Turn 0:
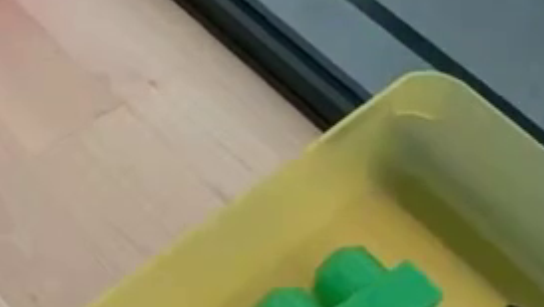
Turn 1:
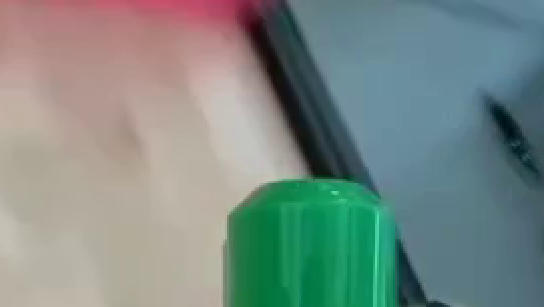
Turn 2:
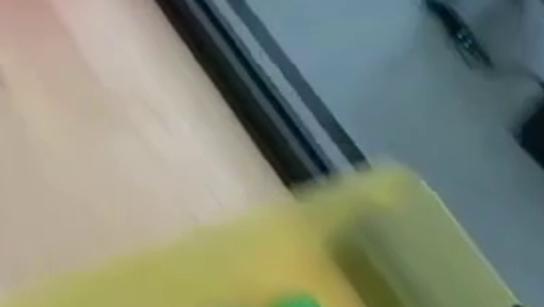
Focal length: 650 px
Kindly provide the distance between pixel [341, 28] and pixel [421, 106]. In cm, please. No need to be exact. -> 38
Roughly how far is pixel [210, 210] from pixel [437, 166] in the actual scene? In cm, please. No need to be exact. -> 180
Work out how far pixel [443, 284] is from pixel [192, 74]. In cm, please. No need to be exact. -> 17
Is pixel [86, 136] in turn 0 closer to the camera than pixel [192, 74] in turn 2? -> yes
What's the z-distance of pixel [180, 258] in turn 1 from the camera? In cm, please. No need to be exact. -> 31
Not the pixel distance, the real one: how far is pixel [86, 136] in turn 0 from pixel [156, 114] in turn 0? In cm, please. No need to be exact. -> 3
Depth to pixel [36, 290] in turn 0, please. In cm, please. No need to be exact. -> 22
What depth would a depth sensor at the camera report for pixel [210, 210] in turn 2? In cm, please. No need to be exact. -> 30
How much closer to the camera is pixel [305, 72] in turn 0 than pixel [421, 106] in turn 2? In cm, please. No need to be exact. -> 189
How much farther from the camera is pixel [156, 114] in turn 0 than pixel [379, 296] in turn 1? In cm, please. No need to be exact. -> 19
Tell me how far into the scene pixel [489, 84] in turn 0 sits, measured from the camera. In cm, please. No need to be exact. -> 172
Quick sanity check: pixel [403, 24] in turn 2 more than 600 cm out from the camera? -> no
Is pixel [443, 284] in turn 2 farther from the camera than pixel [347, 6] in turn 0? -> no
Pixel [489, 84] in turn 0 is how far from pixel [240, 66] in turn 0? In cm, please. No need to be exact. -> 152
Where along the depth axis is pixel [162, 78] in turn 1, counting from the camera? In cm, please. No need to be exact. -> 37
